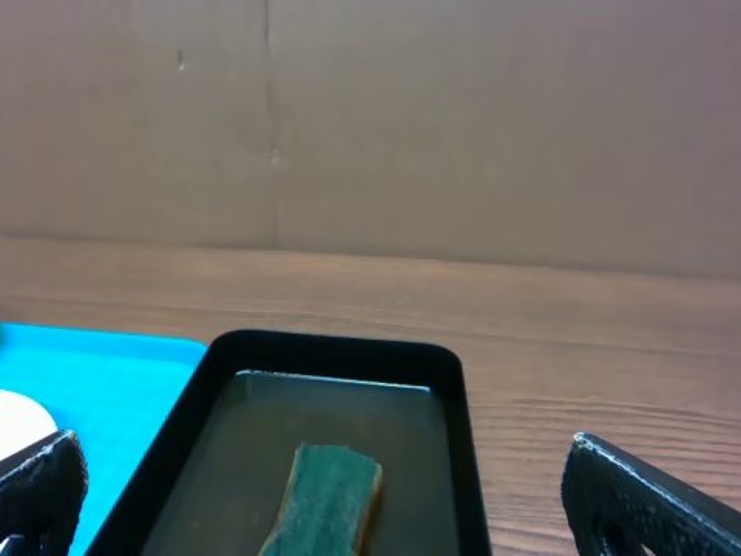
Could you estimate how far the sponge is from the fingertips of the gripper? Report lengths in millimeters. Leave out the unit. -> 202
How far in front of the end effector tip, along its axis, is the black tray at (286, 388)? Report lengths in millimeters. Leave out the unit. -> 252
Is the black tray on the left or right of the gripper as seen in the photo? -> left
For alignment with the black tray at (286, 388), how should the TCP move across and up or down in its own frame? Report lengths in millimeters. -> left: 29, down: 174
